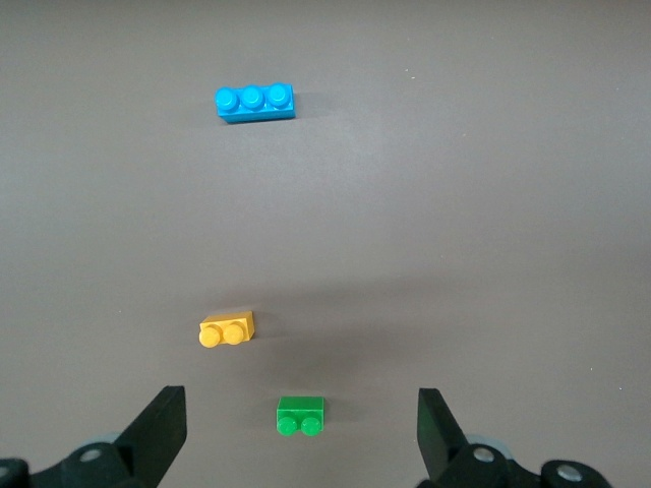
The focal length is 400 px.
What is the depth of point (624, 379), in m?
0.565
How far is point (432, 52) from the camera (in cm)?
51.6
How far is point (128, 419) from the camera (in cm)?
56.9
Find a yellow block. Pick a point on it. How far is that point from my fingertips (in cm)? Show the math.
Where the fingertips would meet: pixel (303, 397), depth ≈ 16.4 cm
Yellow block: pixel (234, 329), depth ≈ 50.2 cm
Forward = object depth − fingertip depth = 50.2 − 16.4 = 33.8 cm
Right of the fingertips ≈ -11.0 cm
Down from the fingertips ≈ 4.2 cm
Total distance = √(forward² + right² + down²) = √(33.8² + (-11.0)² + 4.2²) = 35.8 cm
